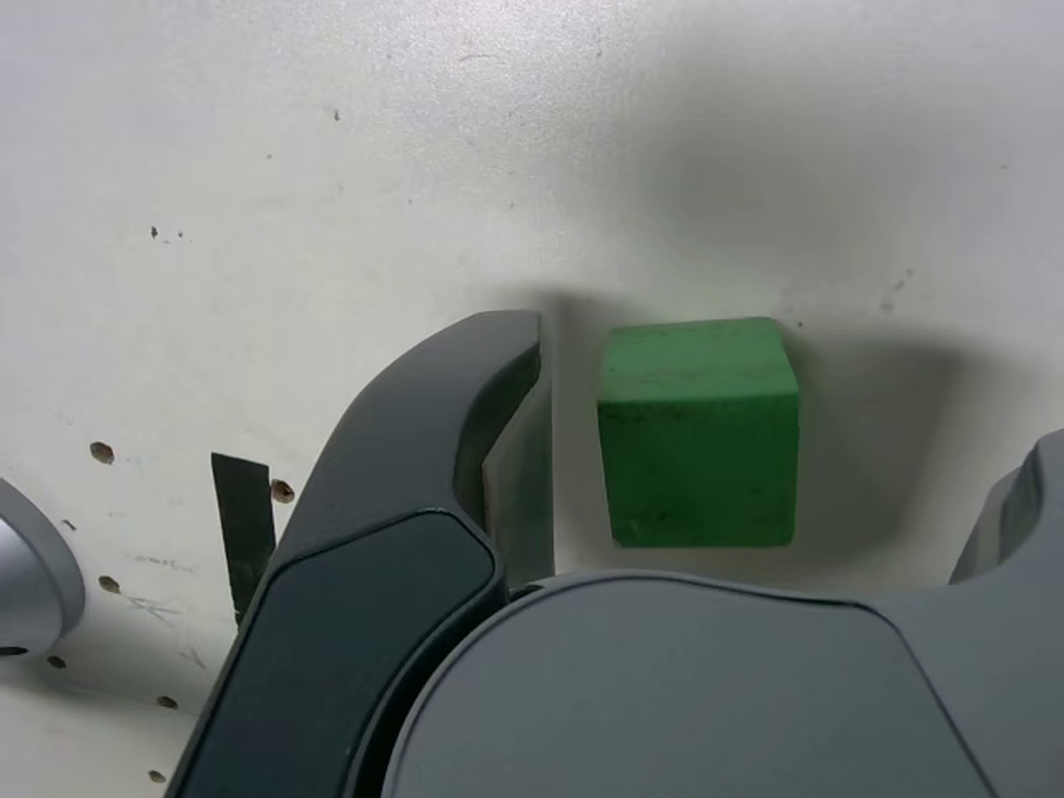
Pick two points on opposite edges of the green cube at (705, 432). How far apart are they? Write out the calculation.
Real size ≈ 3.7 cm
Edge pixels: (601, 435), (799, 431)
Size in pixels = √((799 − 601)² + (435 − 431)²) = 198 px
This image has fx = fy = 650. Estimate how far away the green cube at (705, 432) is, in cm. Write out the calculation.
Depth = focal length × real size ÷ size in pixels = 650 × 3.7 ÷ 198 = 12.1 cm
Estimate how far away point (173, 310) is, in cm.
18.4
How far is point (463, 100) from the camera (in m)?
0.143
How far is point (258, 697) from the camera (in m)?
0.060
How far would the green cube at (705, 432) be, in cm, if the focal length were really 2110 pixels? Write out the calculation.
Depth = focal length × real size ÷ size in pixels = 2110 × 3.7 ÷ 198 = 39.4 cm
